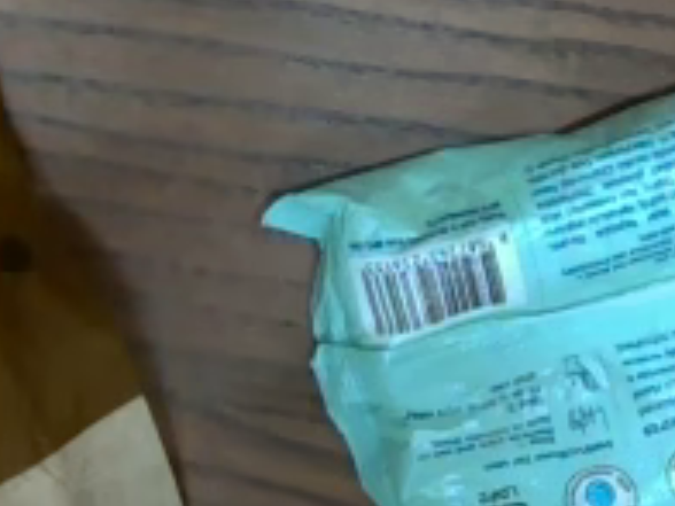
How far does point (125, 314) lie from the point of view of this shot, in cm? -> Roughly 21.3 cm from the viewpoint.
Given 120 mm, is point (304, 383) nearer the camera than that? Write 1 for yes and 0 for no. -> 0
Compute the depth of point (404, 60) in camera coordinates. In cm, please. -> Close to 21.1 cm.
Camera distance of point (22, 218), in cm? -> Roughly 19.8 cm from the viewpoint.
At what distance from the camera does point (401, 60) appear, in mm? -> Around 210 mm.
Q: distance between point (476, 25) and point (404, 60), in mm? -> They're about 15 mm apart.
